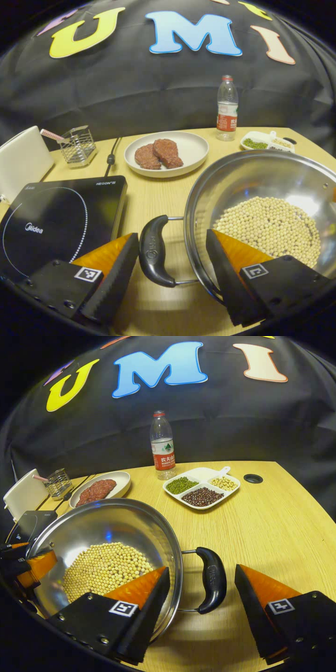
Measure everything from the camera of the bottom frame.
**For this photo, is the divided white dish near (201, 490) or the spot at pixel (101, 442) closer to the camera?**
the divided white dish near (201, 490)

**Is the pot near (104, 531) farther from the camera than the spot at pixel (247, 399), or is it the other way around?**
the spot at pixel (247, 399)

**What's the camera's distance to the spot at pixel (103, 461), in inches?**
21.8 inches

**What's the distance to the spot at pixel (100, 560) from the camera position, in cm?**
21.6 centimeters

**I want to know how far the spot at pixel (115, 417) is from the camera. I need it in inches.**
17.0 inches

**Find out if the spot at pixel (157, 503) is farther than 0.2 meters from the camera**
yes

